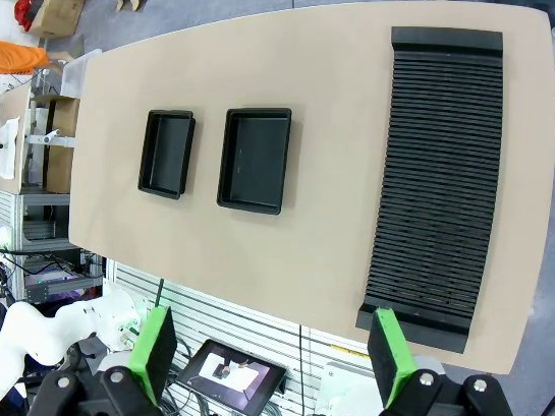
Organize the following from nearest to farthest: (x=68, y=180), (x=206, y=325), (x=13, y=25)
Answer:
(x=206, y=325) → (x=68, y=180) → (x=13, y=25)

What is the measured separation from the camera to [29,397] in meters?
1.808

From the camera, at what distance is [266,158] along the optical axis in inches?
26.65

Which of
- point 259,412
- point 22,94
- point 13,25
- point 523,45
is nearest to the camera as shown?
point 523,45

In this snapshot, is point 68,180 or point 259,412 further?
point 68,180

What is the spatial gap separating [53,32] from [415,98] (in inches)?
121.48

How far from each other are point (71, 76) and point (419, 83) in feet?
8.340

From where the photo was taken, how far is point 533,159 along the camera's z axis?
453mm

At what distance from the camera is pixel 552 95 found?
1.419 ft

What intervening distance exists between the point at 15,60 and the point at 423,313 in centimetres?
294.4

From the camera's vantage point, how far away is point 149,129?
0.793 metres

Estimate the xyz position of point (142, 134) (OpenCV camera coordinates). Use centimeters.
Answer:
(-33.4, -18.3, 84.6)

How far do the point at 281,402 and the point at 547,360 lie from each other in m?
1.156

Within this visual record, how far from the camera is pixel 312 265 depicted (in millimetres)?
636

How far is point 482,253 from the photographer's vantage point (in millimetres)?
480

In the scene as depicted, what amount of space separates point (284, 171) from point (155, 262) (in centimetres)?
40.9

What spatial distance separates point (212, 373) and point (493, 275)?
2.213ft

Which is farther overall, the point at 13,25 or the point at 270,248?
the point at 13,25

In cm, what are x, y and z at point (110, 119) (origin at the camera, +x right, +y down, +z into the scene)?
(-45.9, -24.7, 91.1)

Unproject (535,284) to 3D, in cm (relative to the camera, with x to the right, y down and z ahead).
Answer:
(39.7, 11.5, 45.2)

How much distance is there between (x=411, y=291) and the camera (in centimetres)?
53.1

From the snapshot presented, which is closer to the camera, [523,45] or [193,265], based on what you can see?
[523,45]

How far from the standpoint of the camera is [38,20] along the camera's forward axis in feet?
7.451
